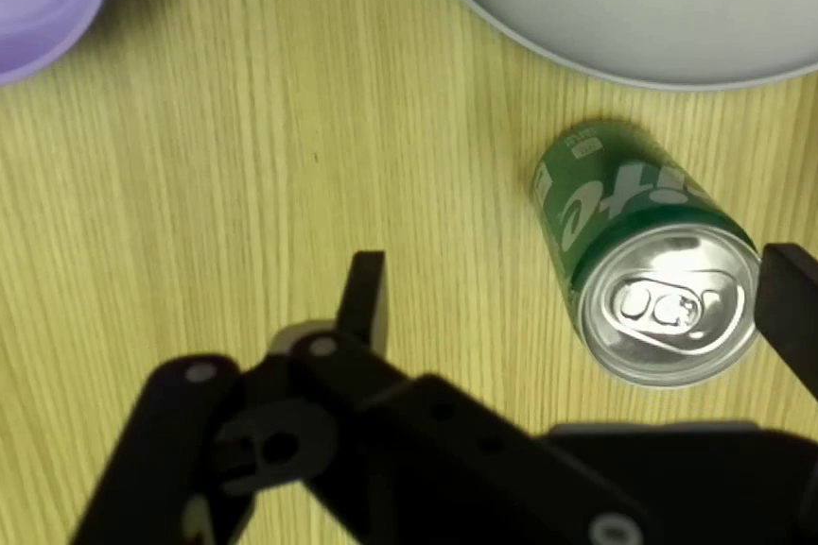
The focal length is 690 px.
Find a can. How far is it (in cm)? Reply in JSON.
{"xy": [636, 214], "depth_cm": 19.8}
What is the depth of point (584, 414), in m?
0.33
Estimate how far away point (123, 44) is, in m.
0.26
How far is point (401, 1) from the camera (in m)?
0.26
